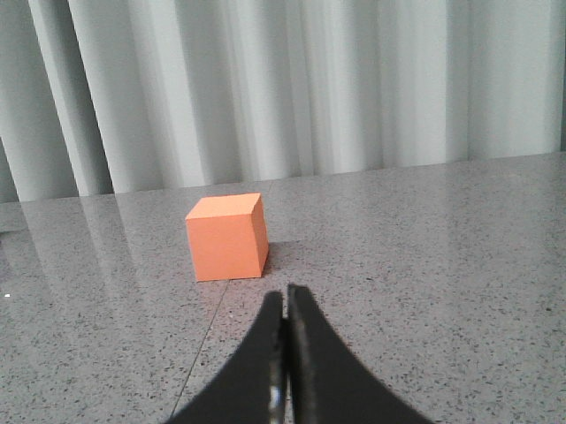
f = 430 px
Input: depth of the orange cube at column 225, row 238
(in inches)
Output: About 15.2 in
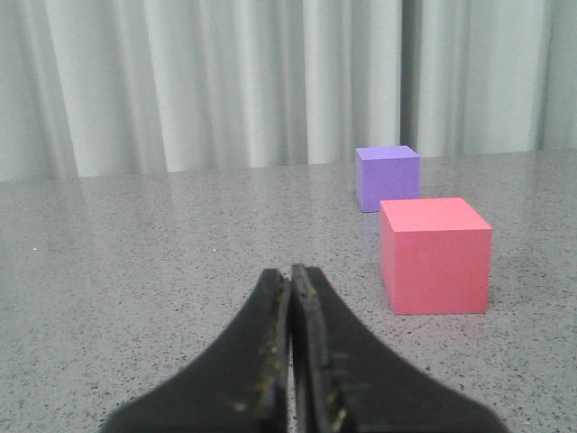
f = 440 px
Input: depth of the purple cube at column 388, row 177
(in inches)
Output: About 18.6 in
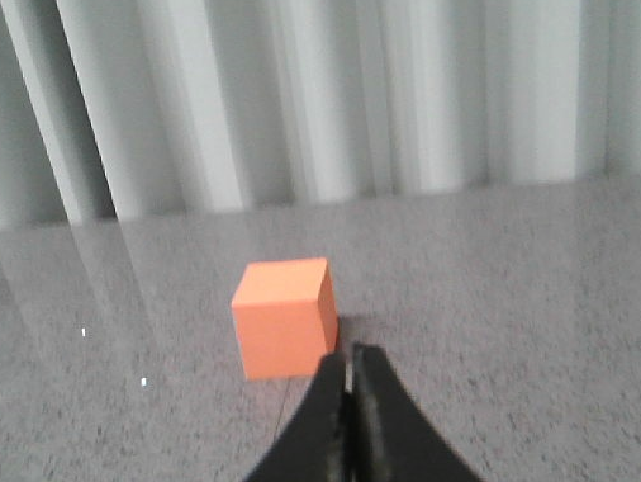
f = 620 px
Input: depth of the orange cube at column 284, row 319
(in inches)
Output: About 16.6 in
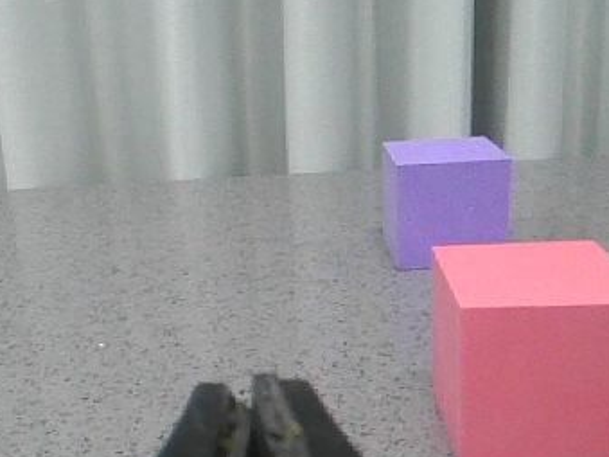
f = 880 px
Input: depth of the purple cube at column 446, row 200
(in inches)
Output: About 18.9 in
